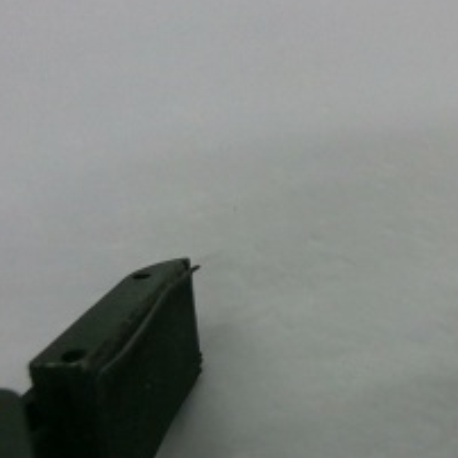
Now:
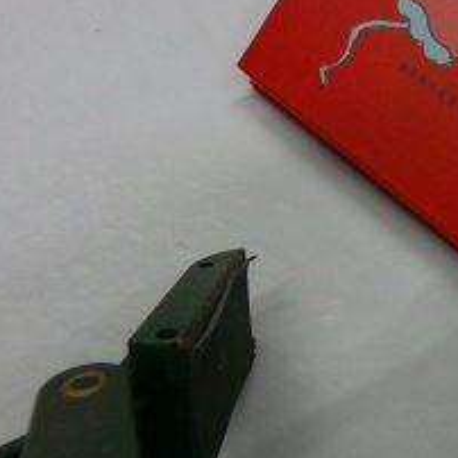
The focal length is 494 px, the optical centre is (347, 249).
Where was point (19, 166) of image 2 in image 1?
[426, 176]
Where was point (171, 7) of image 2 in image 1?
out of view
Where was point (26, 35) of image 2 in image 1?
[413, 44]
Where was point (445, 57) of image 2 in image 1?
moved
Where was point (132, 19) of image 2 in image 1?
out of view
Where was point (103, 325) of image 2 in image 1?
out of view
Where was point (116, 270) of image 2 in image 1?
out of view
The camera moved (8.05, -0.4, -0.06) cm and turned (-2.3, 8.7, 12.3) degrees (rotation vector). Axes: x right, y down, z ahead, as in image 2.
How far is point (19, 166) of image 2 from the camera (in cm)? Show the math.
Same point in image 1: (426, 176)
Lens distortion: small
Without the rotation = (426, 176) rotated by (2.3, -8.7, -12.3) degrees = (332, 149)
Parallax in x = 332 − 19 = 313 px
Pixels from centre = 332 − 347 = -15 px
Depth = (focal length × move right − pixels from centre × move ahead) / parallax = (494 × 8.05 − (-15) × (-0.06)) / 313 = (3976.7 − 0.9) / 313 = 3975.8 / 313 = 12.7 cm
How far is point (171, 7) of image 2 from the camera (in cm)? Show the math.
Same point in image 1: out of view, so can't triangulate
Depth ≈ 15.5 cm
